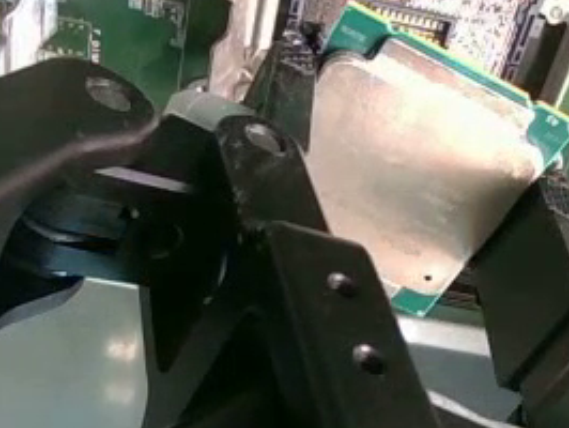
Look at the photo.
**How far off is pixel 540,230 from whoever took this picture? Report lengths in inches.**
5.4 in.

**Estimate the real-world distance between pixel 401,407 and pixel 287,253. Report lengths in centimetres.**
2.2 cm.

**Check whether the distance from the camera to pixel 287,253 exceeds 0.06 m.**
Yes.

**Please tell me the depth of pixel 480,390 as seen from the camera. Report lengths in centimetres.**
24.8 cm.

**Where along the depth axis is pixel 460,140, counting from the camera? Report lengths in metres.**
0.136 m.

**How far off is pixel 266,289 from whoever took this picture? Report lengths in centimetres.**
8.9 cm.

